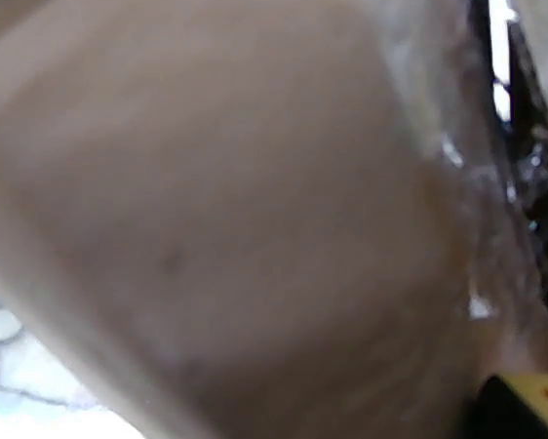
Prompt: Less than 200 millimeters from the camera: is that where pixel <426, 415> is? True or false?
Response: True.

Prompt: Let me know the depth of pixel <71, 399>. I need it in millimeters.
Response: That's 230 millimeters.

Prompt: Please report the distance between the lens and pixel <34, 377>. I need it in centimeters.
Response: The depth is 22 centimeters.

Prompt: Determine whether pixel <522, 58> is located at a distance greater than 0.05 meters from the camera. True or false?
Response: True.

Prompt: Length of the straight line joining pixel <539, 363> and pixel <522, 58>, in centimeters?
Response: They're about 6 centimeters apart.

